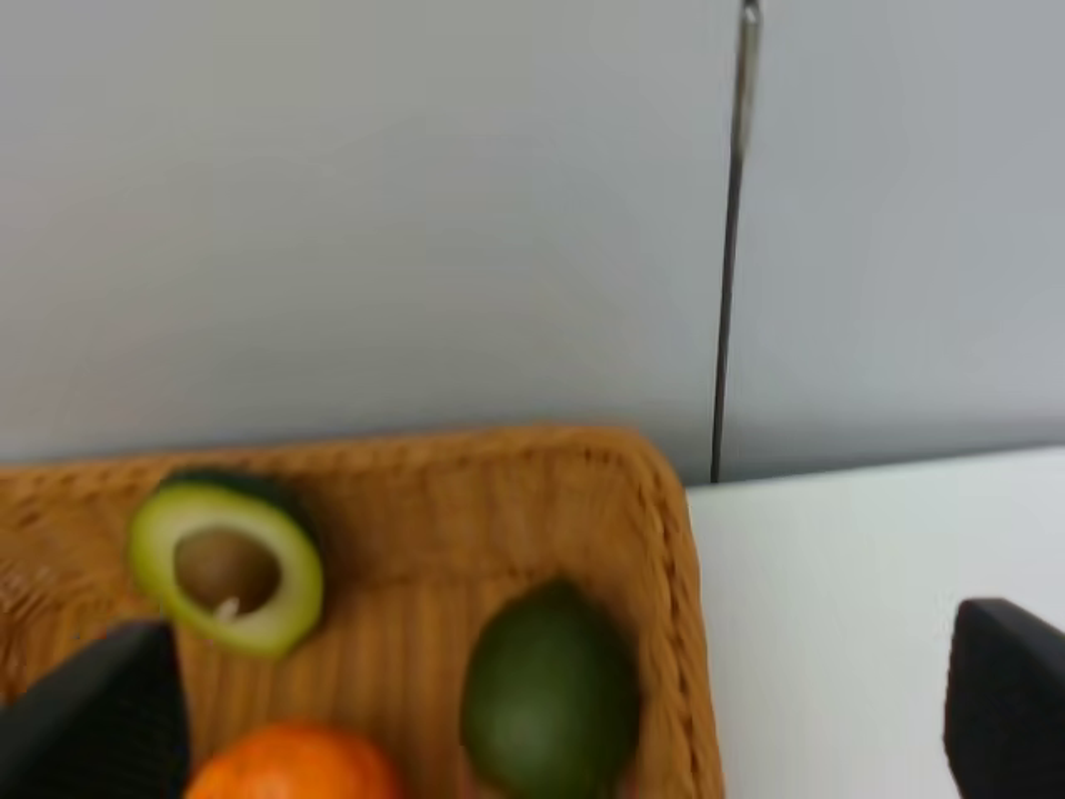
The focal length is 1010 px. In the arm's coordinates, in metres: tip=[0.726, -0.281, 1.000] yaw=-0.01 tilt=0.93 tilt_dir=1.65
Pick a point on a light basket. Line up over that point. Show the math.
Light basket: at (500, 483)
Going straight down, the gripper lands: below the image
Offset right in the image ≈ -0.036 m
Offset up in the image ≈ 0.134 m
Image right, in the arm's axes = (cos(yaw), sin(yaw)) = (cos(-0.01), sin(-0.01)) = (1.000, -0.010)
Image up, in the arm's axes = (-sin(yaw), cos(yaw)) = (0.010, 1.000)
Move = offset right × image right + offset up × image up = -0.036 × (1.000, -0.010) + 0.134 × (0.010, 1.000) = (-0.035, 0.134) m
Target = tip + move = (0.726, -0.281) + (-0.035, 0.134) = (0.691, -0.147) m
Distance to move = √((-0.035)² + 0.134²) = 0.138 m
Lined up before moving (within 0.02 m)? 0.138 ≥ 0.02, so no
